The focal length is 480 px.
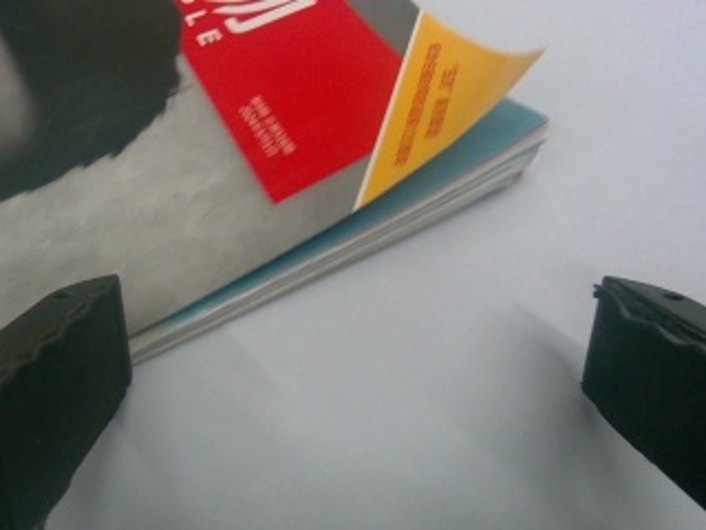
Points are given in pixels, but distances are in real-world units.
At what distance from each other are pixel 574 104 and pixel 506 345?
0.247 ft

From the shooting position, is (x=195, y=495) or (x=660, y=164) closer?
(x=195, y=495)

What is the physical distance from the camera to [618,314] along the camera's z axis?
8.0 cm

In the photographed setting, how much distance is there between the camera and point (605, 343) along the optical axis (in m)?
0.08

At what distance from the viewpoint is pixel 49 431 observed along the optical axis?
6.2 centimetres

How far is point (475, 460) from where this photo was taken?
0.09m

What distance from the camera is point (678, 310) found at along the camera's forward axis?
76 millimetres

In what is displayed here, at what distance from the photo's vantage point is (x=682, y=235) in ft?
0.40

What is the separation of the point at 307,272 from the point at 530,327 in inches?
1.96

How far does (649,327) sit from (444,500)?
0.152 ft

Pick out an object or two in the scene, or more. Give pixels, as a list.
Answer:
- magazine [120,188]

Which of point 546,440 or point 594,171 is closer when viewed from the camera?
point 546,440

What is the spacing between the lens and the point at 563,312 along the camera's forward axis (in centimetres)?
10.9

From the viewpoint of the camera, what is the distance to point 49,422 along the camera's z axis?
6.2 centimetres

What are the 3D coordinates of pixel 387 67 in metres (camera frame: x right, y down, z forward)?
(0.009, -0.056, 0.137)

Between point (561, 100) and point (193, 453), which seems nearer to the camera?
point (193, 453)

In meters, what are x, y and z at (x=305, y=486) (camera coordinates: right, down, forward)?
(-0.009, 0.042, 0.089)

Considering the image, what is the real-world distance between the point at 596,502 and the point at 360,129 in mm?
97
